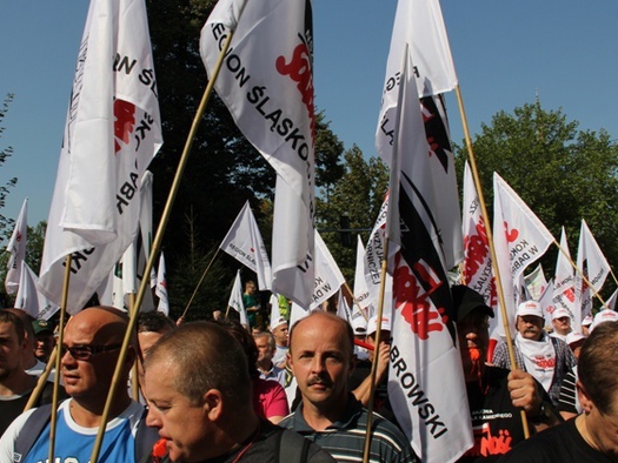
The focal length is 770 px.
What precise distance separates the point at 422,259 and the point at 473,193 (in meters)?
5.34

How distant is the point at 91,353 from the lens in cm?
335

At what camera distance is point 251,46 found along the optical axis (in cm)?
387

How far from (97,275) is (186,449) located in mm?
2093

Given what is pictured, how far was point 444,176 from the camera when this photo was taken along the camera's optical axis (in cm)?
426

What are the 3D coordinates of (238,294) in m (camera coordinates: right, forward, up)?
(-1.39, 15.07, -1.24)

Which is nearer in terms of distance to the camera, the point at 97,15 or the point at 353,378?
the point at 97,15

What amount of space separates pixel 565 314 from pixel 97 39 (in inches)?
440

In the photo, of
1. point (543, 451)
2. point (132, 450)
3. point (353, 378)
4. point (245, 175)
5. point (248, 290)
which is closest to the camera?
point (543, 451)

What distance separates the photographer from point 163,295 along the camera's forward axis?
14301 millimetres

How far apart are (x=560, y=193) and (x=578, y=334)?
43.1m

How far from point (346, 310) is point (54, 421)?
8.40 metres

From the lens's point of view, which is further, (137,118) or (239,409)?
(137,118)

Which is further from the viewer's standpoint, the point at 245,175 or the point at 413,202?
the point at 245,175

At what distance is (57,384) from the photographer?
306cm

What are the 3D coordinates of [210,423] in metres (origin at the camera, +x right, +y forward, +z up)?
(-0.31, 2.37, -0.60)

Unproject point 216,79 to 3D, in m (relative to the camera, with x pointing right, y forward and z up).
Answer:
(-0.41, 3.39, 0.67)

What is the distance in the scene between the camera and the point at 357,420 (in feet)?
11.0

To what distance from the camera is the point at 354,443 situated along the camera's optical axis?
323 cm

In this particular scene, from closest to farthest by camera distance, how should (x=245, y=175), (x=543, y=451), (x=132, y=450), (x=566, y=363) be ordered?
(x=543, y=451)
(x=132, y=450)
(x=566, y=363)
(x=245, y=175)

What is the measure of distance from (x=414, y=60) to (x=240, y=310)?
11.0 metres

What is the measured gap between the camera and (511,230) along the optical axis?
396 inches

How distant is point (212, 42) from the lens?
369 centimetres
